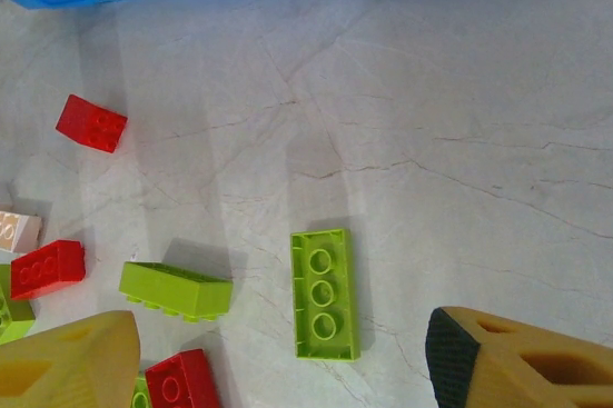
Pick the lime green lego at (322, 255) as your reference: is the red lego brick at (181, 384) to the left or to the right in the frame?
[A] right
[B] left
B
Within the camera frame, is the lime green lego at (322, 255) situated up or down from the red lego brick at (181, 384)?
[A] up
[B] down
A
